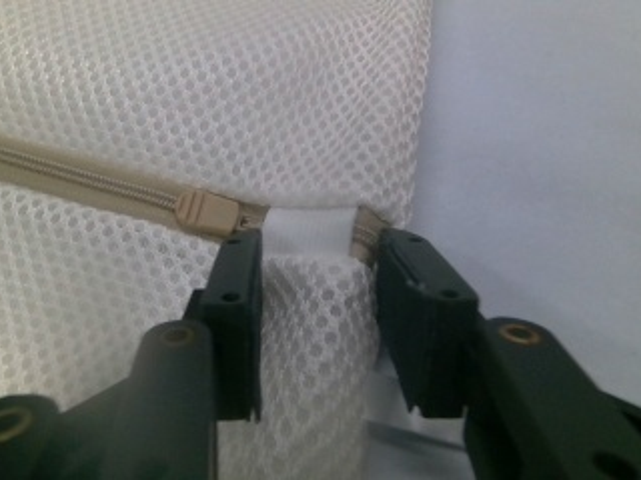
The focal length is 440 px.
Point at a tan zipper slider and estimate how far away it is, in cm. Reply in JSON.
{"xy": [207, 213], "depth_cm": 11.0}
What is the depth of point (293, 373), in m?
0.092
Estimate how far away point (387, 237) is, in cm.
9.3
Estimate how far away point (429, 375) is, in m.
0.072
